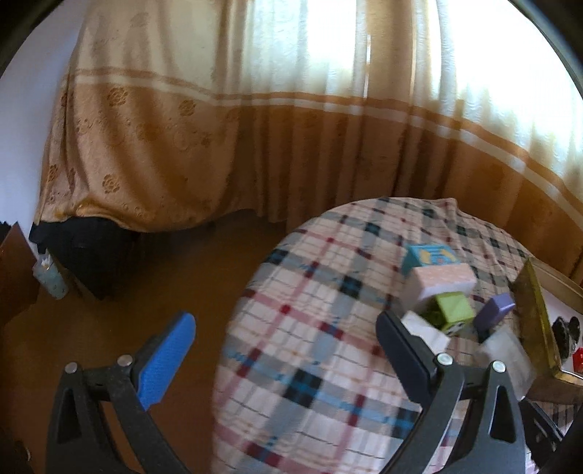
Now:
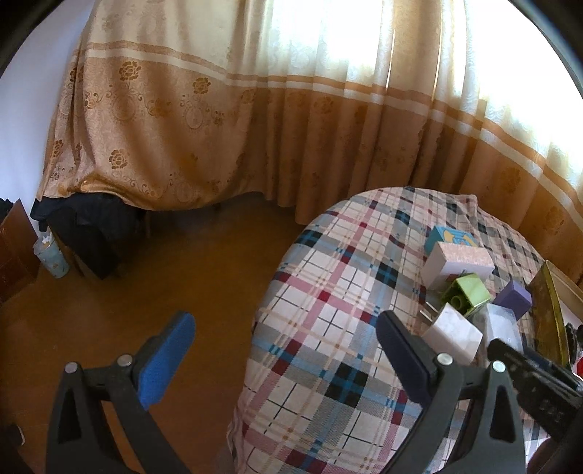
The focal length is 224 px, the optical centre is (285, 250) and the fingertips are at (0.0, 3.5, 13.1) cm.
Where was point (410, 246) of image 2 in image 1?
[378, 256]
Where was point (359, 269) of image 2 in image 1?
[322, 283]
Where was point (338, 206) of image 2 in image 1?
[308, 224]
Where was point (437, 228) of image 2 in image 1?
[413, 249]
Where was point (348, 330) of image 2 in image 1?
[306, 339]
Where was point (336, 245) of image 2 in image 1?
[302, 262]
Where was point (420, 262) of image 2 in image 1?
[389, 272]
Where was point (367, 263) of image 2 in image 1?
[330, 277]
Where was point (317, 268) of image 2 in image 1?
[281, 284]
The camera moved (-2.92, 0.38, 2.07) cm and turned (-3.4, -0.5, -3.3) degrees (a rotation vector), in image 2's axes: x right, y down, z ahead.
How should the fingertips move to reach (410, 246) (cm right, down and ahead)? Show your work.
Match in image 1: (378, 256)
Lens distortion: too large to triangulate
Estimated depth ≈ 21.6 cm
Right of the camera ≈ 13.6 cm
Down from the camera ≈ -0.4 cm
Offset = (right, down, depth) - fingertips = (13.6, -0.4, 21.6) - (0.0, 3.5, 13.1) = (13.6, -3.9, 8.5) cm
Between the fingers? no
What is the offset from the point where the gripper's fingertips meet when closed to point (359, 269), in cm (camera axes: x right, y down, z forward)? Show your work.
Match in image 1: (322, 283)
Lens distortion: too large to triangulate
Estimated depth ≈ 18.3 cm
Right of the camera ≈ 6.3 cm
Down from the camera ≈ 1.7 cm
Offset = (right, down, depth) - fingertips = (6.3, 1.7, 18.3) - (0.0, 3.5, 13.1) = (6.3, -1.8, 5.2) cm
Between the fingers? no
